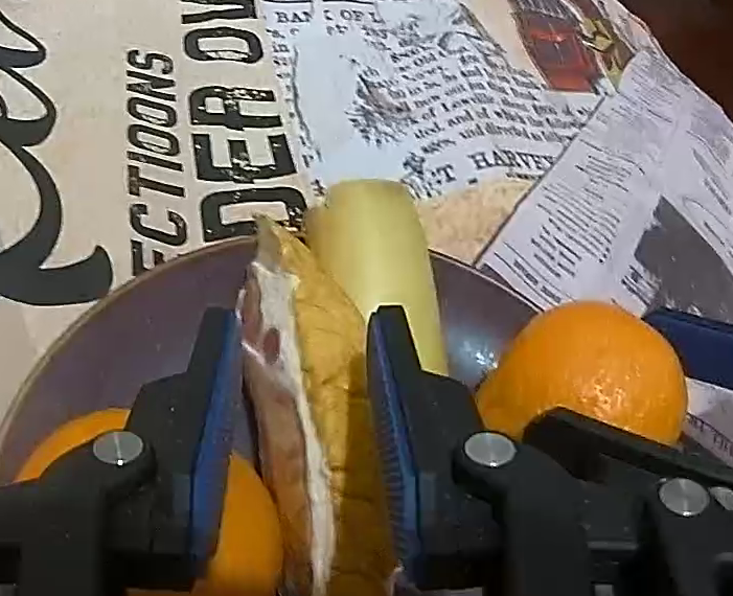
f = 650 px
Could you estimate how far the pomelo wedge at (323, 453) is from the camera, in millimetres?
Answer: Close to 130 millimetres.
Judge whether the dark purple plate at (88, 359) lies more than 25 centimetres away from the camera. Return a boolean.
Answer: False
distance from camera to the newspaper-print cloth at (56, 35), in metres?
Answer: I'd say 0.269 metres.
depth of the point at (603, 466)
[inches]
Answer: 4.9 inches or so.
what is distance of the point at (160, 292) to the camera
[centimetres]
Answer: The point at (160, 292) sits about 18.5 centimetres away.
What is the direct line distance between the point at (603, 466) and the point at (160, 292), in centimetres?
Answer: Close to 13.1 centimetres.
